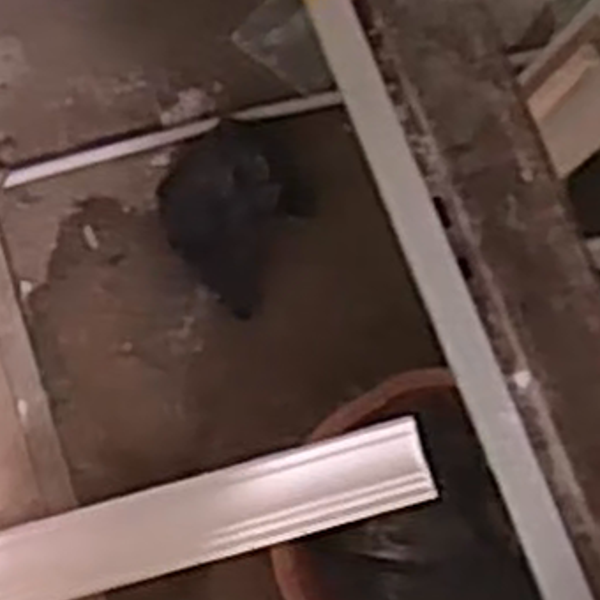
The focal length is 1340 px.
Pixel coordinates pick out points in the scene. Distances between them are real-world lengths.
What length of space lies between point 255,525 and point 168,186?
2.959 ft

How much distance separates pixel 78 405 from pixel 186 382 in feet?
0.532

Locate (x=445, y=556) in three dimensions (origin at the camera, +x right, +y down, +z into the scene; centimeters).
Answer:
(18.6, 33.0, 172.5)

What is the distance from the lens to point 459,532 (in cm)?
172.8

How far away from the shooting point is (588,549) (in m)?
1.213

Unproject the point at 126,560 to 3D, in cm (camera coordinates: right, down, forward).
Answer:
(-14.3, 21.4, 108.3)

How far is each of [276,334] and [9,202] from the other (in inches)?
17.58

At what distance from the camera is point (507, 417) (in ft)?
3.730

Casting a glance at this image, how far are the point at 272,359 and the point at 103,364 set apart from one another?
24.9 centimetres

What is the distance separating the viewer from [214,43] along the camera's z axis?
199.5 cm

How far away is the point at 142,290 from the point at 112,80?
1.052ft

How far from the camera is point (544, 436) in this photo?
1.225 meters

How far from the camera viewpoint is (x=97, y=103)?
1969mm

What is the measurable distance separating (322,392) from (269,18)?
0.567 m

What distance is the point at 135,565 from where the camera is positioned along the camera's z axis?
1083 mm

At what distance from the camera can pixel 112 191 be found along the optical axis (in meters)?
1.952

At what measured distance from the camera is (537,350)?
123.1 cm

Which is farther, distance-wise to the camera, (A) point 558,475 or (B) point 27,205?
(B) point 27,205

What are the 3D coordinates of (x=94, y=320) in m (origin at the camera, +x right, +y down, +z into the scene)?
(-0.298, 0.029, 1.924)
